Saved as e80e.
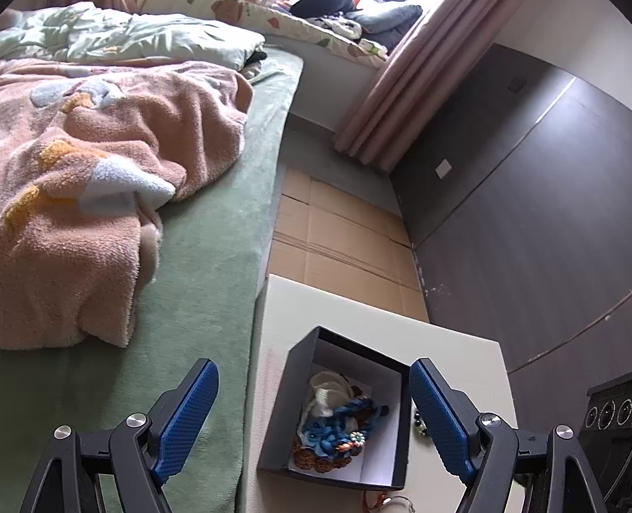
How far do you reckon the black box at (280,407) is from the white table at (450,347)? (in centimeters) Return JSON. {"result_cm": 28.3}
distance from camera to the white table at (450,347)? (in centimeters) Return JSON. {"result_cm": 37.2}
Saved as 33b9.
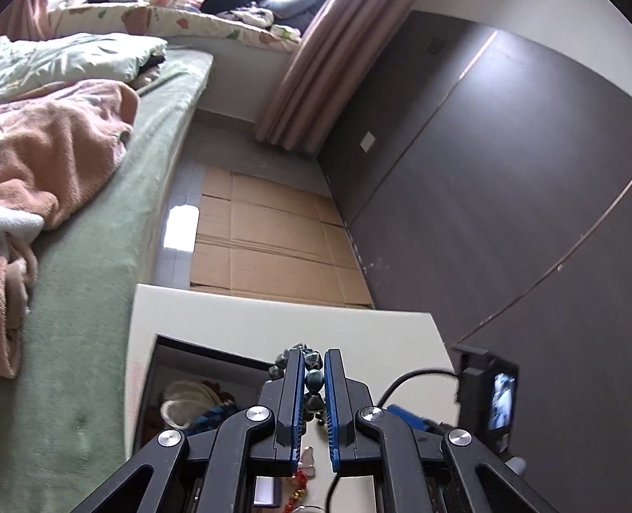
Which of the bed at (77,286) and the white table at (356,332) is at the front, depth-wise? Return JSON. {"result": "bed"}
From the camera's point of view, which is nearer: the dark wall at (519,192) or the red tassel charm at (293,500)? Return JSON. {"result": "red tassel charm"}
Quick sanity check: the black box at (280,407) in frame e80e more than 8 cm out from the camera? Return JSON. {"result": true}
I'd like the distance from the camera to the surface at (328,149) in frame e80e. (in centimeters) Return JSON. {"result_cm": 164.0}
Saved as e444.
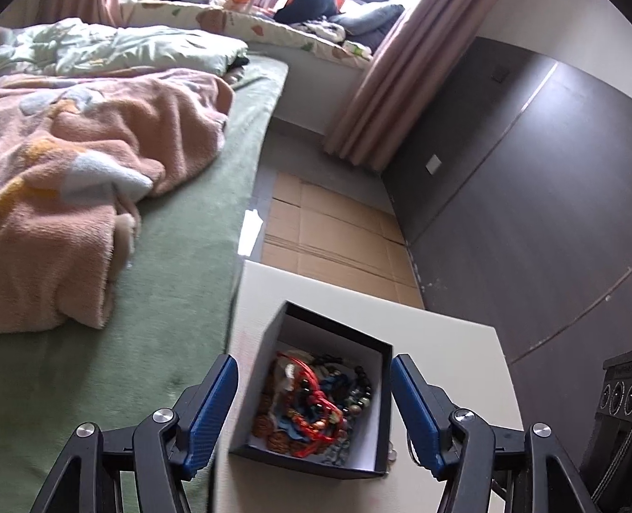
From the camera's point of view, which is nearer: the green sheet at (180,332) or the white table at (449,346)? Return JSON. {"result": "green sheet"}
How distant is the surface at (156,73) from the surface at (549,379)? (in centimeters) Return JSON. {"result_cm": 120.4}
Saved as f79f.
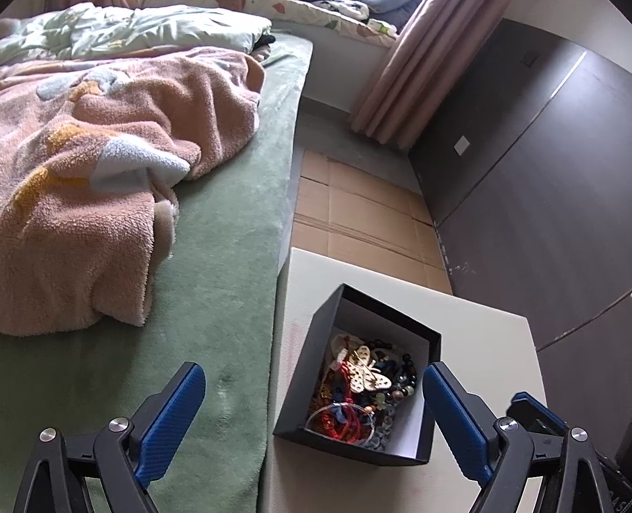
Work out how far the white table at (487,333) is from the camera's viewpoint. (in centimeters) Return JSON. {"result_cm": 34.4}
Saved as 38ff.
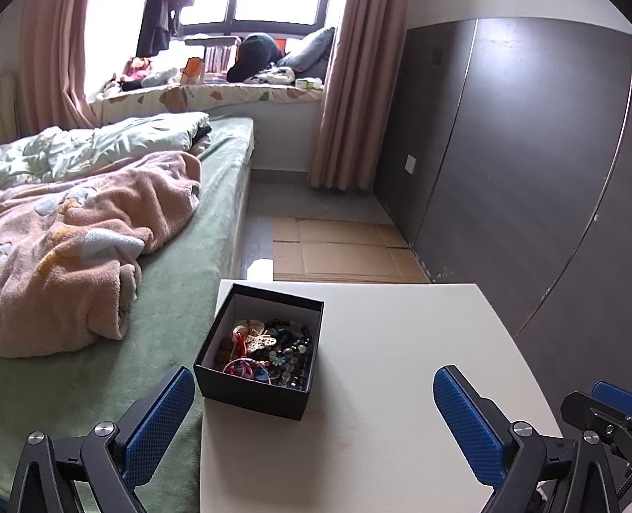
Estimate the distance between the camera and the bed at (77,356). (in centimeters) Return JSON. {"result_cm": 24.0}
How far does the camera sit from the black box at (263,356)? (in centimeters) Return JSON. {"result_cm": 26.2}
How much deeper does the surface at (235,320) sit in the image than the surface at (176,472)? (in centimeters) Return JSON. {"result_cm": 12.6}
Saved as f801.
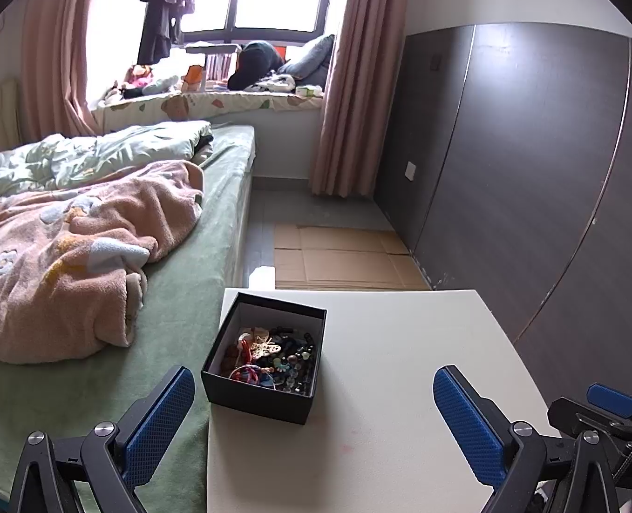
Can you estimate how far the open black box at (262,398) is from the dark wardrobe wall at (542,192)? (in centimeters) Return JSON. {"result_cm": 85.7}
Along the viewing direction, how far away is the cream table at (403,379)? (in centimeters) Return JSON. {"result_cm": 31.2}
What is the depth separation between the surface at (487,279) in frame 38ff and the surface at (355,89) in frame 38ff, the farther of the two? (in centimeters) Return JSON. {"result_cm": 55.7}
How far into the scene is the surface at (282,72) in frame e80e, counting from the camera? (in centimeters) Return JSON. {"result_cm": 86.6}
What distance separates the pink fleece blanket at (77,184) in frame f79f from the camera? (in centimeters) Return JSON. {"result_cm": 14.8}
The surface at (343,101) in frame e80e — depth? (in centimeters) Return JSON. {"result_cm": 148.9}
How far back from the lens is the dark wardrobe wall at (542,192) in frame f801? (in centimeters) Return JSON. {"result_cm": 61.6}
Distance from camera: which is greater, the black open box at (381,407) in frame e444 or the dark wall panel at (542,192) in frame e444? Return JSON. {"result": "dark wall panel"}
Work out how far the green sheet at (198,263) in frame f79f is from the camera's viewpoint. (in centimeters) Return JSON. {"result_cm": 24.4}
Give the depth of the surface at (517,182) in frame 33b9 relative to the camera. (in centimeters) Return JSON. {"result_cm": 64.6}
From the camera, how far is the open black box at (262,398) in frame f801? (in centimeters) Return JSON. {"result_cm": 22.9}
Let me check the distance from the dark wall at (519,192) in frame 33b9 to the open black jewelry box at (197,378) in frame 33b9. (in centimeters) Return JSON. {"result_cm": 84.5}
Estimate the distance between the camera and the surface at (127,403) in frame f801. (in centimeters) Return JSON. {"result_cm": 22.7}
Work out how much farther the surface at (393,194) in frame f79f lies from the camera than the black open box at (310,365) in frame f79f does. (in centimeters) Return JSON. {"result_cm": 115.1}
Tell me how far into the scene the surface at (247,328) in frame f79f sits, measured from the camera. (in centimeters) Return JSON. {"result_cm": 22.9}
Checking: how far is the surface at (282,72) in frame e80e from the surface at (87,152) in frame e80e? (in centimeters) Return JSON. {"result_cm": 90.6}
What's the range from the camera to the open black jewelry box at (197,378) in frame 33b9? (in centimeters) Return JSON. {"result_cm": 19.7}
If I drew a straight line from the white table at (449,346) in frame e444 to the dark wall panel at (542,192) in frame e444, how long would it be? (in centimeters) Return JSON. {"result_cm": 73.5}
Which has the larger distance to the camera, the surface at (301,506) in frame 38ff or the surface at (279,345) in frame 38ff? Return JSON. {"result": "surface at (279,345) in frame 38ff"}
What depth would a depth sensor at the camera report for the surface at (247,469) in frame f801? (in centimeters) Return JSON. {"result_cm": 20.1}
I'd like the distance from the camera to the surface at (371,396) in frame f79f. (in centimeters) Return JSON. {"result_cm": 19.3}
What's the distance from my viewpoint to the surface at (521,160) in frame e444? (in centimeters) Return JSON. {"result_cm": 80.2}
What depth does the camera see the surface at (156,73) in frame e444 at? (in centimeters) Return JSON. {"result_cm": 45.9}
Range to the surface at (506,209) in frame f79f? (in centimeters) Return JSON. {"result_cm": 89.1}
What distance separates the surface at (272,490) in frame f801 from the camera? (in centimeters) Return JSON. {"result_cm": 18.8}
